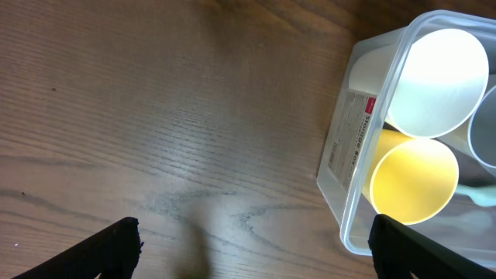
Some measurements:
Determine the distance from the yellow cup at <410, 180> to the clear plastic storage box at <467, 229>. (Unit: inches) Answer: 7.7
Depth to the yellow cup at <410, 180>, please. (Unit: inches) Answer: 9.2
